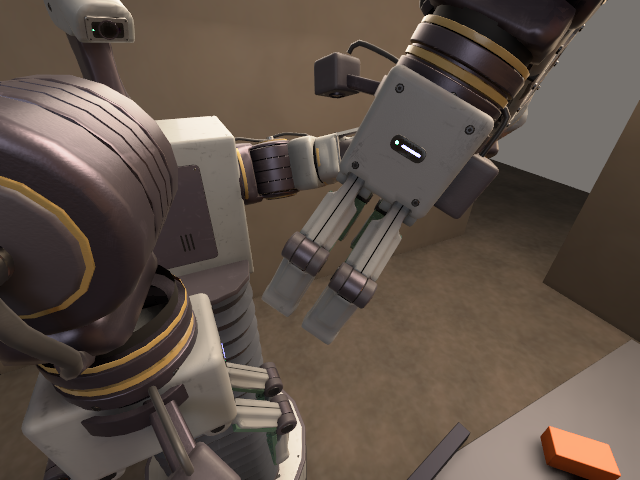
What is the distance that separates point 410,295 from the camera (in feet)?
7.303

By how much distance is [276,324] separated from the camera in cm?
199.2

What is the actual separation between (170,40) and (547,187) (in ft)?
14.548

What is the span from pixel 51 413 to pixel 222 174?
1.453 feet

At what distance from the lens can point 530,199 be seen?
11.830 feet

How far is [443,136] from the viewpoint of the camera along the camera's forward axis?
14.5 centimetres

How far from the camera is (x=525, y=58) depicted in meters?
0.143

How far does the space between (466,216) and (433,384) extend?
1.701m

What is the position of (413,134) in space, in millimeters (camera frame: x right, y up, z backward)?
(46, 52, -149)

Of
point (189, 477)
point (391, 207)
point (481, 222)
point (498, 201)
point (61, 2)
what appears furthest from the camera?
point (498, 201)

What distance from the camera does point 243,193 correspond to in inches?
21.92

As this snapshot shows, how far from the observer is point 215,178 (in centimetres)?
52.2

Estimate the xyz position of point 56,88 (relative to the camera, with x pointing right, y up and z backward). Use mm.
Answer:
(-85, 49, -97)

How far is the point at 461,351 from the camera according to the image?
5.982 ft

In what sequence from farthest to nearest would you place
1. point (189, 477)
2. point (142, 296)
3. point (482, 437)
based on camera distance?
point (482, 437)
point (142, 296)
point (189, 477)

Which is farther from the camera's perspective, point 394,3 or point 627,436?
point 394,3

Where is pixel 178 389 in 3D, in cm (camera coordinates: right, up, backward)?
(-6.7, -7.1, -14.3)

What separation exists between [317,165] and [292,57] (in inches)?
48.46

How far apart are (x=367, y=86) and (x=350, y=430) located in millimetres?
1617

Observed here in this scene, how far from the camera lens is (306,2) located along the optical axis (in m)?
1.423

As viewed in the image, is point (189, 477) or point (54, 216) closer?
point (54, 216)

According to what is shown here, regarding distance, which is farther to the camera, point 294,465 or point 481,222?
point 481,222

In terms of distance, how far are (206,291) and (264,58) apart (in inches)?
52.49
